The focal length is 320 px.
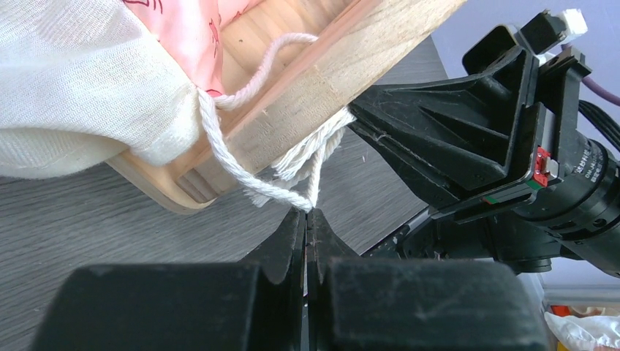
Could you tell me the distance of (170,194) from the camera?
137mm

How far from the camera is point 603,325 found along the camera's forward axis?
0.531 m

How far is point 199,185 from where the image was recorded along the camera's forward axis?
0.428 feet

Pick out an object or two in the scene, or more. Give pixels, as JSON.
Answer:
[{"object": "white string", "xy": [220, 146]}]

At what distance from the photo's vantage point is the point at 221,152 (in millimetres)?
105

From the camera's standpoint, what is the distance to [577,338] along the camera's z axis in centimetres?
54.7

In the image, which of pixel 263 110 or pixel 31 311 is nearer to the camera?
pixel 263 110

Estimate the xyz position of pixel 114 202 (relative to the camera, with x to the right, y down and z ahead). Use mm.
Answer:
(-130, 17, 209)

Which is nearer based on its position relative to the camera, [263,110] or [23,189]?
[263,110]

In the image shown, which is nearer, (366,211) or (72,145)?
(72,145)

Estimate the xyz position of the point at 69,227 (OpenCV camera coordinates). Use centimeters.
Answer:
(-14.6, 3.0, 19.1)

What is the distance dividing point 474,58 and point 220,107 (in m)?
0.212

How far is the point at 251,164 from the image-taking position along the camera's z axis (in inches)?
4.30

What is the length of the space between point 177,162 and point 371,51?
93 mm

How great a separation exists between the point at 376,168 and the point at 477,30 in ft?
1.310

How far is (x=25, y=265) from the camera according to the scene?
17.4 centimetres

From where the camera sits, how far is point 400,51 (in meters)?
0.086

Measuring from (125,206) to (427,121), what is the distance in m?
0.198
